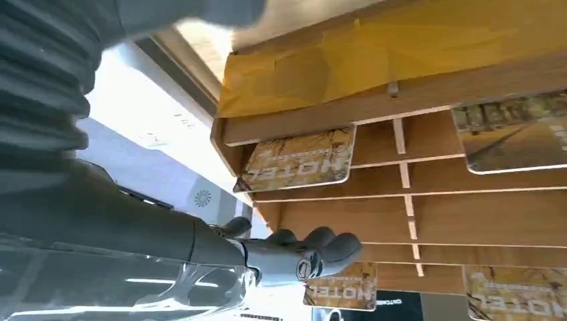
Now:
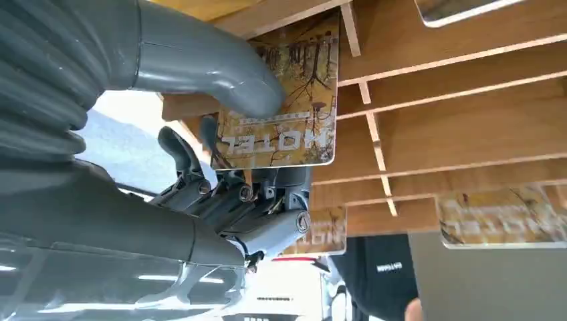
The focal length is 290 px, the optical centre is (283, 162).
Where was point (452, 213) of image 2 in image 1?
[479, 286]
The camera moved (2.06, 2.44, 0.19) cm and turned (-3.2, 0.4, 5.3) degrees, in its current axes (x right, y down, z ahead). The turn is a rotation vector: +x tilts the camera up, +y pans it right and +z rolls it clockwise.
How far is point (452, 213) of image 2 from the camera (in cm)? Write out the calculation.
Match in image 1: (479, 286)
Lens distortion: small
With the camera's turn undone = (479, 286) rotated by (3.2, -0.4, -5.3) degrees = (482, 249)
Shift in y = 249 - 213 = 36 px
Pixels from centre = 249 - 162 = 87 px
Depth = (focal length × move down - pixels from centre × move ahead) / shift = (290 × 2.44 - 87 × 0.19) / 36 = (707.6 - 16.53) / 36 = 691.07 / 36 = 19.2 cm
